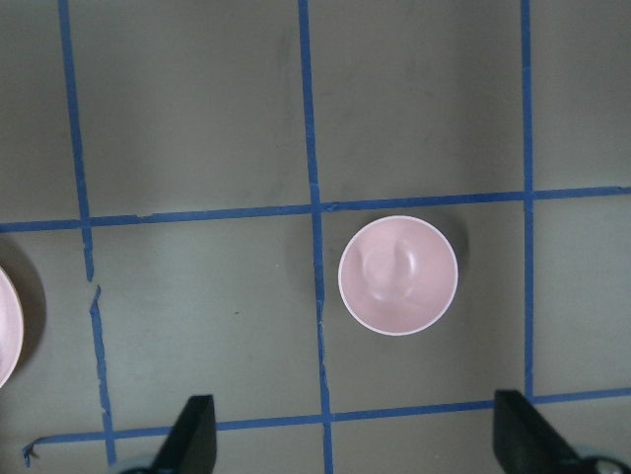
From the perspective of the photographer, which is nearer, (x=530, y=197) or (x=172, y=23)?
(x=172, y=23)

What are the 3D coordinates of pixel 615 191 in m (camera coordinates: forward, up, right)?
(0.509, 0.053, 0.334)

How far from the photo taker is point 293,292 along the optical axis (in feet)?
1.649

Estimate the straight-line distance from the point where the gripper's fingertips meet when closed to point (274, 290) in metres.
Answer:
0.345

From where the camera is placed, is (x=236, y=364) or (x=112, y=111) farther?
(x=236, y=364)

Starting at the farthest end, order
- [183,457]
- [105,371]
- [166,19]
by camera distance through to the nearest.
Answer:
[105,371] → [166,19] → [183,457]

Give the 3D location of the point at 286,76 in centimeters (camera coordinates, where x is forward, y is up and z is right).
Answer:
(47.7, 16.9, -3.2)

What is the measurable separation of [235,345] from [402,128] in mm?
297

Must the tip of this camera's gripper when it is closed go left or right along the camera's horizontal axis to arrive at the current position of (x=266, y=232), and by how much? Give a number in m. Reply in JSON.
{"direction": "left", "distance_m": 0.066}

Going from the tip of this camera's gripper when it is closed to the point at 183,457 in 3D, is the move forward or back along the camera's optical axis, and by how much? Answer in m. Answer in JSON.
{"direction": "back", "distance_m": 0.048}

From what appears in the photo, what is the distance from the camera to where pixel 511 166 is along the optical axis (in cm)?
50.0

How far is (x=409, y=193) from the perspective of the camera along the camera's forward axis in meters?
0.498

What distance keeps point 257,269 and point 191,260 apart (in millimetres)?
71

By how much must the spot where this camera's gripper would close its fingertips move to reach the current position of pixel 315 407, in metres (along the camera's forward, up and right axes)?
(0.358, -0.133, -0.013)

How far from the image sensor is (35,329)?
49.0 centimetres

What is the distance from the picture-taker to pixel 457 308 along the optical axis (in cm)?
51.6

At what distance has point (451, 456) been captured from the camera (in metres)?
0.534

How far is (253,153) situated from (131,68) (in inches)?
5.90

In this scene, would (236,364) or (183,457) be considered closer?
(183,457)

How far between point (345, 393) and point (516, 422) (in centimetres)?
40.9

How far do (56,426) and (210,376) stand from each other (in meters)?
0.178

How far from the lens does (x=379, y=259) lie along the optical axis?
0.503m

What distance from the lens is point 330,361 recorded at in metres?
0.514

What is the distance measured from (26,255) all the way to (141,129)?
0.180 metres

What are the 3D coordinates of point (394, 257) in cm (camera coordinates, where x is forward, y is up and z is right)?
(50.4, -2.0, 8.6)

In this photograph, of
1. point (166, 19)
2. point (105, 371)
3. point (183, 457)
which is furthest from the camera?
point (105, 371)

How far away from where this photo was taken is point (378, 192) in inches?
19.54
